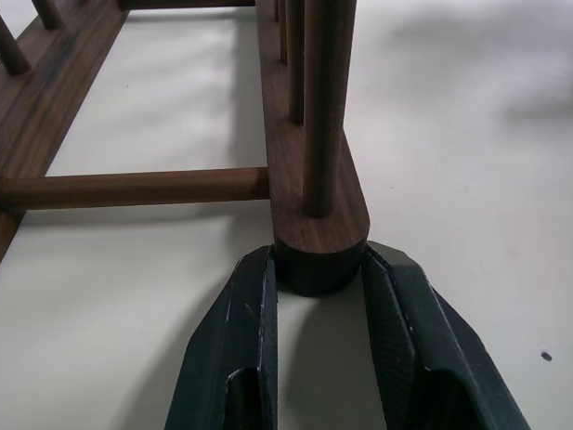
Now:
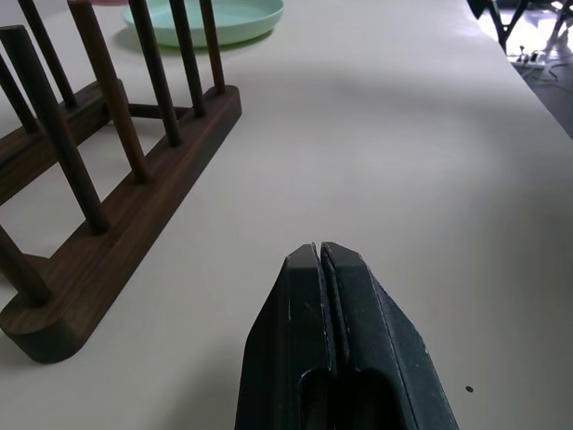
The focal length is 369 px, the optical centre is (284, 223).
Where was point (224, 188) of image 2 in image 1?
hidden
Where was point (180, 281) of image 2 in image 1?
[203, 164]
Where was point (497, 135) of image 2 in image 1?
out of view
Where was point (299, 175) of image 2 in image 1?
[368, 70]
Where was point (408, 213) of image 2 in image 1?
[500, 133]
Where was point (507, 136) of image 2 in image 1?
out of view
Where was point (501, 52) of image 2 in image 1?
out of view
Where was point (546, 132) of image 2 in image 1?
out of view
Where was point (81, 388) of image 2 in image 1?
[71, 257]
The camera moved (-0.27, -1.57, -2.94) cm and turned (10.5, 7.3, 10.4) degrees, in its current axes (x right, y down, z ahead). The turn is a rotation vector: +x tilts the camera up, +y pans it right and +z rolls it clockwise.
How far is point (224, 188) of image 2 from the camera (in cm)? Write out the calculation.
Match in image 1: hidden, so can't triangulate
Estimated depth: about 21.1 cm
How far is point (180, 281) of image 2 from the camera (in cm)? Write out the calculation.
Match in image 1: (203, 164)
Lens distortion: small
With the camera's turn undone = (203, 164) rotated by (-10.5, -7.3, -10.4) degrees = (150, 251)
Disparity in x = 150 - 180 = -30 px
Pixels from centre = 150 - 284 = -134 px
Depth = (focal length * move right - pixels from centre * move ahead) / disparity = (369 * (-0.27) - (-134) * (-2.94)) / (-30) = (-99.63 - 393.96) / (-30) = -493.59 / (-30) = 16.5 cm
